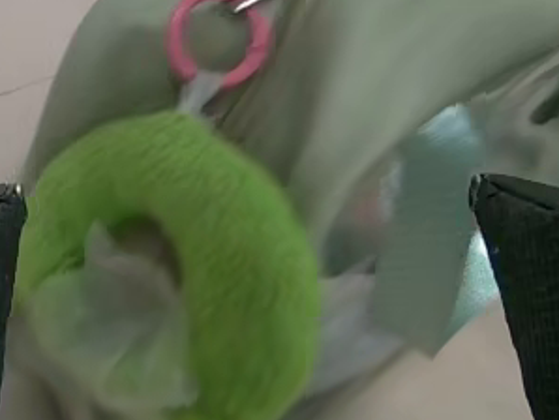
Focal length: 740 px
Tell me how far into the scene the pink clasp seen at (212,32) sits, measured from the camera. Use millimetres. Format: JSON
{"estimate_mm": 162}
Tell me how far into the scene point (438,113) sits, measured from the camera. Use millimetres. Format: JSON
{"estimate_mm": 176}
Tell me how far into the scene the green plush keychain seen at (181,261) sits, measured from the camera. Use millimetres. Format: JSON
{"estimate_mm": 151}
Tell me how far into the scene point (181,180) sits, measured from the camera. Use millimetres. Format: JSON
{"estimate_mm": 151}
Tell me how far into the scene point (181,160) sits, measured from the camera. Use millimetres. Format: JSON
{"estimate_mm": 152}
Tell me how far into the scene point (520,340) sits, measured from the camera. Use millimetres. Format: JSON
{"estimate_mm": 96}
